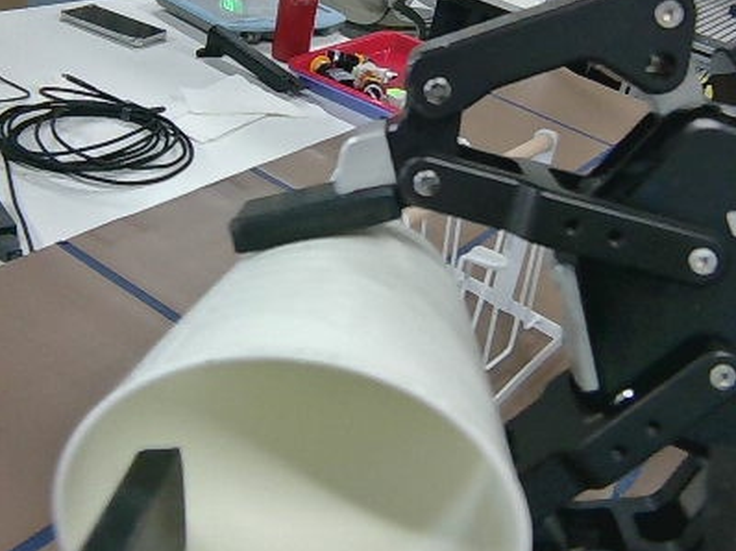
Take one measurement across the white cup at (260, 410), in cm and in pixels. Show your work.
Physical size ≈ 6.5 cm
Endpoints: (95, 410), (496, 410)
Apparent size = 496 - 95 = 401 px
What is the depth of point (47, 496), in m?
0.507
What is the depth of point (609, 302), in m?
0.180
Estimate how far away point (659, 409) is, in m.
0.177
